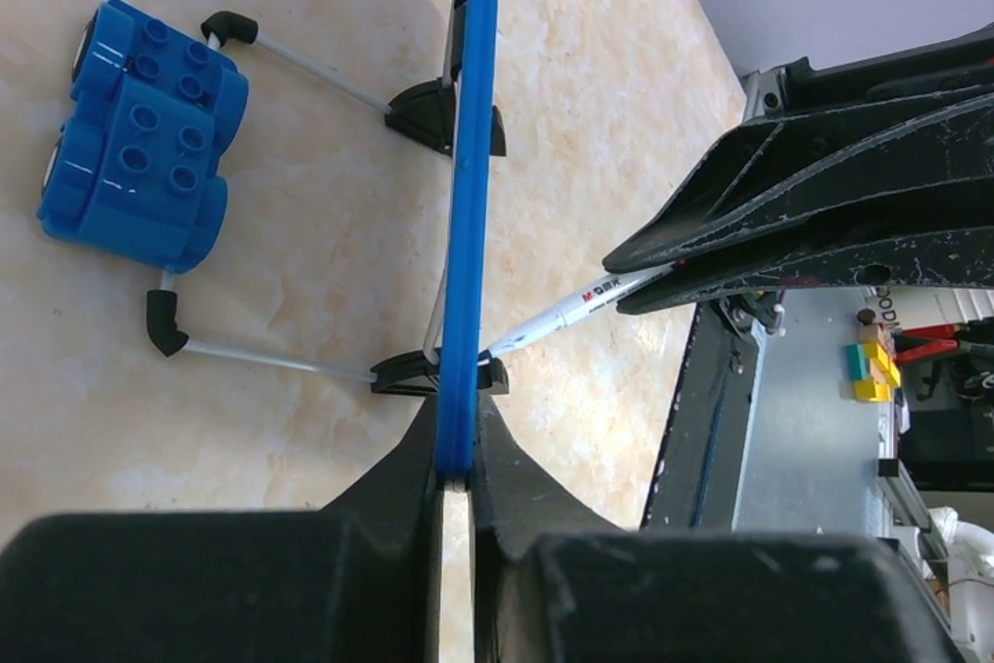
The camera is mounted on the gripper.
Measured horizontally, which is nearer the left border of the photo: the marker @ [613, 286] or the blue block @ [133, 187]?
the blue block
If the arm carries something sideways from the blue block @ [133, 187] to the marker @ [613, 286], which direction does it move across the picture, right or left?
right
